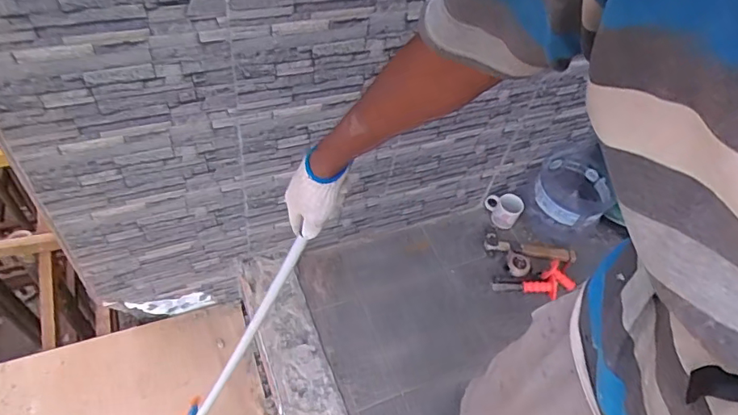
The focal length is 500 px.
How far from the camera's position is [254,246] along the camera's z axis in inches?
51.77

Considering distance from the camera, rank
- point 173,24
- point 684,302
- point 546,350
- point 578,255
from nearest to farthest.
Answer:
point 684,302, point 546,350, point 173,24, point 578,255

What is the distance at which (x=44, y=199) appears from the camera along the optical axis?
2.994 ft

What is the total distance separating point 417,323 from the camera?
1418 mm

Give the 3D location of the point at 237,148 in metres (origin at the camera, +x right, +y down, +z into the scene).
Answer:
(-0.270, -0.122, 1.031)

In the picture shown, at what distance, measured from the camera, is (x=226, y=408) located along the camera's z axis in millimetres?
1284

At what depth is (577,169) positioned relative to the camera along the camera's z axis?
5.551 feet

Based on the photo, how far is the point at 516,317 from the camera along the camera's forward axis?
4.697 ft

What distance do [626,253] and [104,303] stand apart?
1.18 metres

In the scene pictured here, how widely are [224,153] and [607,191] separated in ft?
3.87

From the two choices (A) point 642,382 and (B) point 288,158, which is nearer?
(A) point 642,382

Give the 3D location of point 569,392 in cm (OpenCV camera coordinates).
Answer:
(21.3, 19.7, 53.3)

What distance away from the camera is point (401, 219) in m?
1.54

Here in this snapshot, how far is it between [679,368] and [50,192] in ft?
3.21

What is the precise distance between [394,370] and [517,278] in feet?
1.60

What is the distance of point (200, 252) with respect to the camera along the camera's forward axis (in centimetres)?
123.5

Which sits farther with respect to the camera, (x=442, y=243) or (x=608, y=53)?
(x=442, y=243)

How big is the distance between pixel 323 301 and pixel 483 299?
1.561 feet

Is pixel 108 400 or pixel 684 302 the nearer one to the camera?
pixel 684 302

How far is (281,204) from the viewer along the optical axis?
1224 mm

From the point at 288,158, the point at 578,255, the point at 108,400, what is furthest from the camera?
the point at 578,255

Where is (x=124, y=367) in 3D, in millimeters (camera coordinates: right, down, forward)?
(-629, 413, 1292)

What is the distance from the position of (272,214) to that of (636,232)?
40.32 inches
